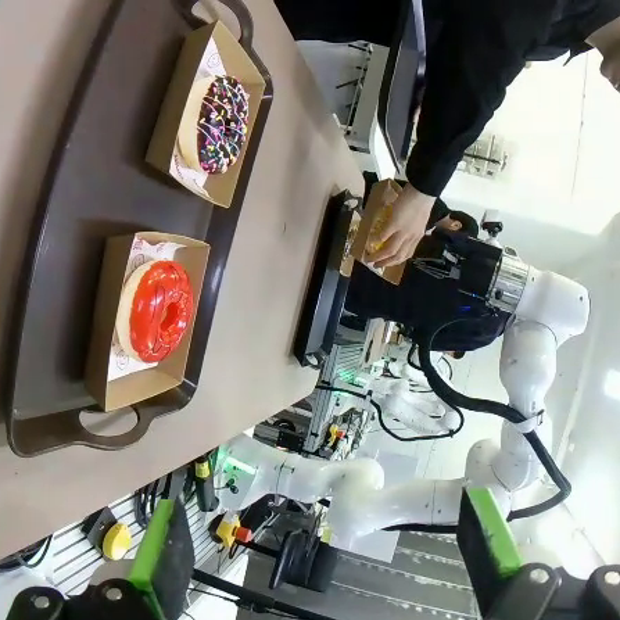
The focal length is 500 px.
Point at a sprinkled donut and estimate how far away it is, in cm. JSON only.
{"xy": [212, 135], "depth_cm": 40.7}
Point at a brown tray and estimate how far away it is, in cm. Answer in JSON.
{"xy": [101, 193], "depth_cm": 34.4}
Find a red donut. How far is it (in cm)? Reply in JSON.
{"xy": [157, 304], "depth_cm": 40.5}
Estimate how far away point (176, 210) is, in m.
0.46
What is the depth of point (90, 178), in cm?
32.6
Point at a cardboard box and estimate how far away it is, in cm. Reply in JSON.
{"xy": [212, 47], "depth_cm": 37.7}
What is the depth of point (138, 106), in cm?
35.0
